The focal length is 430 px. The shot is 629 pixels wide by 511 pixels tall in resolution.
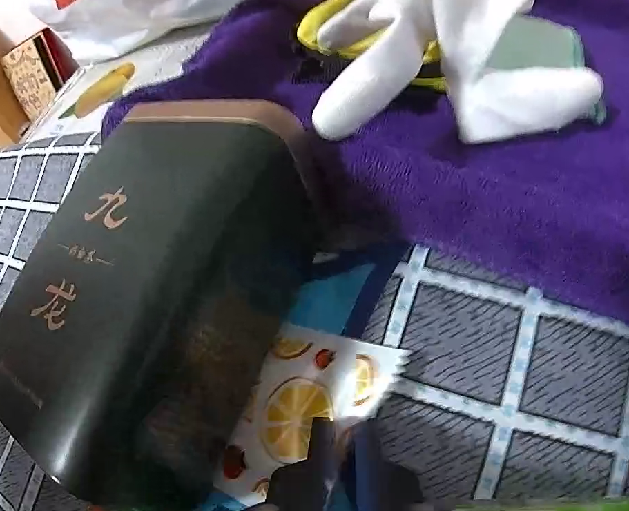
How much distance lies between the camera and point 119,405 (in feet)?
0.291

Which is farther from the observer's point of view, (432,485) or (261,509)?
(432,485)

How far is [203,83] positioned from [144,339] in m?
0.131

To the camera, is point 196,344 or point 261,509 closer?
point 261,509

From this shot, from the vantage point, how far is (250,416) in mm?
135

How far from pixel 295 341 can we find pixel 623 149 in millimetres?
163

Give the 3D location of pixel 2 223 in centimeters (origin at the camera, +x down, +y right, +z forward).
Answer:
(-3.4, -23.0, 25.3)

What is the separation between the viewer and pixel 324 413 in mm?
129

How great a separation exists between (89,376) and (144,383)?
0.047 feet

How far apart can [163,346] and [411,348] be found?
7.6cm

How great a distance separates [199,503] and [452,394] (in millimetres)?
91

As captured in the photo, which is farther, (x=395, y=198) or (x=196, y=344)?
(x=395, y=198)

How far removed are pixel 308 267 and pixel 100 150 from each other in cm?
9.0

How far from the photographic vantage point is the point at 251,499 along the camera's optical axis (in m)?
0.118

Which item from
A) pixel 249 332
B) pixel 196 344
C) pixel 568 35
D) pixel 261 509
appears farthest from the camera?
pixel 568 35

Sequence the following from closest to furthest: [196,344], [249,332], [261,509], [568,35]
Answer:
1. [261,509]
2. [196,344]
3. [249,332]
4. [568,35]

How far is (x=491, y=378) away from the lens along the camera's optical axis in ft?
0.393

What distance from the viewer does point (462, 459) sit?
110 millimetres

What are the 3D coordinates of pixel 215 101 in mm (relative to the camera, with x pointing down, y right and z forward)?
(-51, -33, 132)

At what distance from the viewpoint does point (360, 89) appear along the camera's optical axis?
12.9 centimetres

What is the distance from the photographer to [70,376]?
0.300 ft

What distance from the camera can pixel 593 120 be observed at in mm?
156

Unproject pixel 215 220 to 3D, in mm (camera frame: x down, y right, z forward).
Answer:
(-9, -25, 108)
